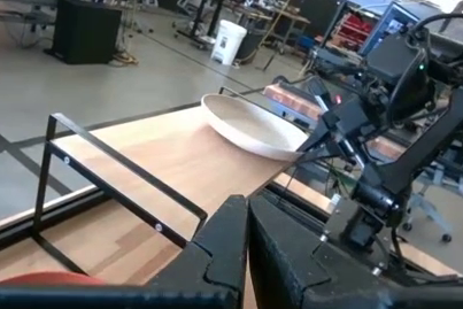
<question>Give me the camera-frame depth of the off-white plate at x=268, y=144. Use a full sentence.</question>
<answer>The depth of the off-white plate is 55.4cm.</answer>
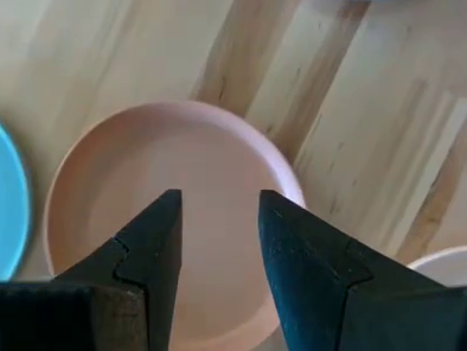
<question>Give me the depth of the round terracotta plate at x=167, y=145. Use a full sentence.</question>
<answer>The depth of the round terracotta plate at x=167, y=145 is 28.6cm.</answer>
